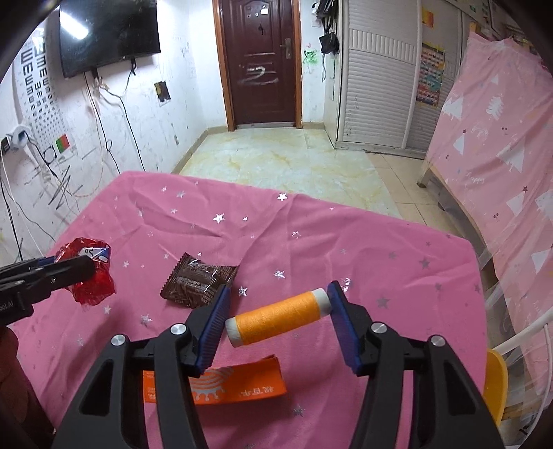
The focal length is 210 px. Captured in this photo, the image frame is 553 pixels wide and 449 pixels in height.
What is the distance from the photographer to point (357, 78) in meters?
1.379

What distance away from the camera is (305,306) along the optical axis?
107mm

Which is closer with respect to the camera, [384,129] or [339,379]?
[339,379]

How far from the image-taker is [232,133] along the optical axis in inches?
91.89

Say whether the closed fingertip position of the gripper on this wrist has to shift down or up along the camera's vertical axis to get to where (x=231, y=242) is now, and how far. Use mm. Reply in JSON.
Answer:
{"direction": "up", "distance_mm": 29}

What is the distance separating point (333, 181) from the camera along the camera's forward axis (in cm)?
156.8

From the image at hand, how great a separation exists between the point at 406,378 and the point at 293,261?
13.9 cm

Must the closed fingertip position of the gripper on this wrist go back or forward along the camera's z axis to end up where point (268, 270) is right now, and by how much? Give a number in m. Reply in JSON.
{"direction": "forward", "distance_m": 0.049}

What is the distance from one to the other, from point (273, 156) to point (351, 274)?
186.8 centimetres

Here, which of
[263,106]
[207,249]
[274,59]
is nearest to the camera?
[207,249]

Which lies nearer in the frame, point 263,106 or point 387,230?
point 387,230

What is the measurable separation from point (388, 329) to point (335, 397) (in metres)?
0.076

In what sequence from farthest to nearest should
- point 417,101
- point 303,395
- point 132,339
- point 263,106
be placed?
point 263,106, point 417,101, point 132,339, point 303,395

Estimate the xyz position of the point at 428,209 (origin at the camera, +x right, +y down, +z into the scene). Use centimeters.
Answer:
(117.1, -20.3, 133.5)

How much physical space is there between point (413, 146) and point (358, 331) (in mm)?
2500

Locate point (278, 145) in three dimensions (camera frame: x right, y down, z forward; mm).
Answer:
(5, -907, 2013)

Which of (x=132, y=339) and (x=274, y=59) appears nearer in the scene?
(x=132, y=339)

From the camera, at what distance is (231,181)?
162.4cm

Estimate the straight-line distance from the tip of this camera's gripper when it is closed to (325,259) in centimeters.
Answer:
6.9

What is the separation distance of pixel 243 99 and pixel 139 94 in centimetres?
140.2

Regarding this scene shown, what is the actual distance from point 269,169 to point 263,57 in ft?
4.670

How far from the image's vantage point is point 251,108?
7.275 feet

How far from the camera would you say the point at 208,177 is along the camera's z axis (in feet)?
5.533

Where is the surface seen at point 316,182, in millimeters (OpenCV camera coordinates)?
(295, -409, 1572)

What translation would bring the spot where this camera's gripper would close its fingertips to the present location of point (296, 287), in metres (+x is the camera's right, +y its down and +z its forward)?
(0.014, 0.005, 0.037)

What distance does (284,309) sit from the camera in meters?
0.107

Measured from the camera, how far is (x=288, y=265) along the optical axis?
0.181 m
